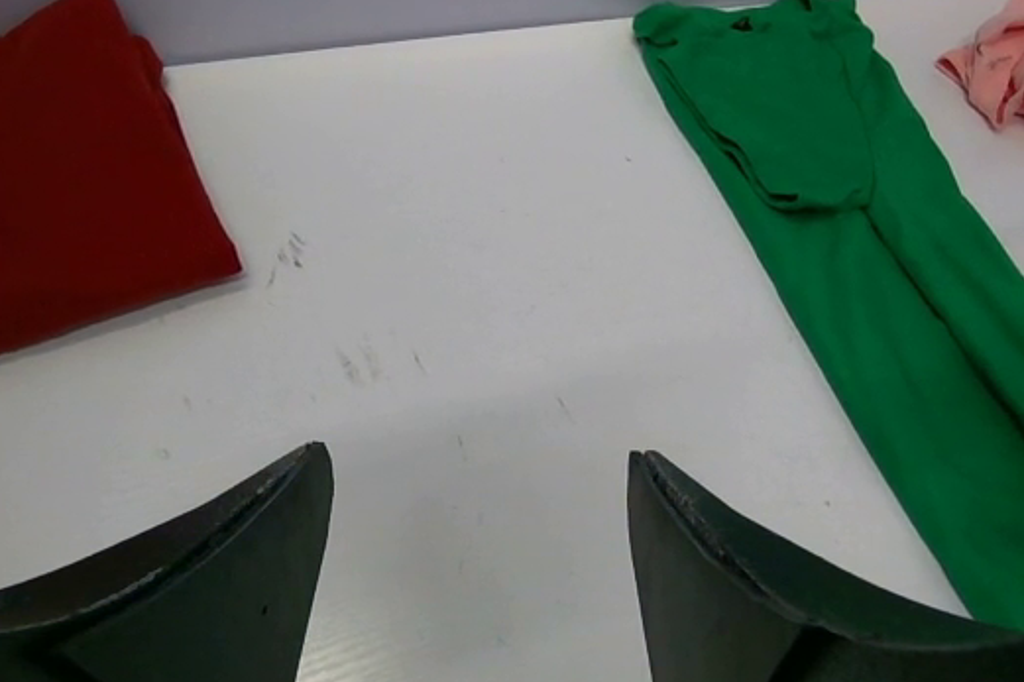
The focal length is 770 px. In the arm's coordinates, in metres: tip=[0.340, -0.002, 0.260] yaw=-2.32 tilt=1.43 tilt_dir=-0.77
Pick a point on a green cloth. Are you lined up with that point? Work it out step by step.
Green cloth: at (977, 405)
Going straight down, the gripper lands at: (419, 680)
Error right in the image ≈ 0.337 m
Error up in the image ≈ 0.172 m
Image right, in the arm's axes = (cos(yaw), sin(yaw)) = (cos(-2.32), sin(-2.32)) = (-0.681, -0.732)
Image up, in the arm's axes = (-sin(yaw), cos(yaw)) = (0.732, -0.681)
Move = error right · image right + error up · image up = 0.337 · (-0.681, -0.732) + 0.172 · (0.732, -0.681) = (-0.104, -0.364) m
Goal = tip + move = (0.340, -0.002) + (-0.104, -0.364) = (0.236, -0.366) m
Length of the move = √((-0.104)² + (-0.364)²) = 0.379 m
Lined up (within 0.02 m)? 0.379 ≥ 0.02, so no
